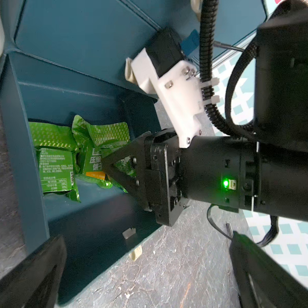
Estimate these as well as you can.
how far away is the flat green packet at (55,165) from the camera in this shot
Measure in millimeters. Answer in a sentence.
Its depth is about 179 millimetres.
The flat green packet at (55,165), left or right of the fingertips, and how much? Measure in millimeters. Tell me briefly.
Just about 92 millimetres to the left.
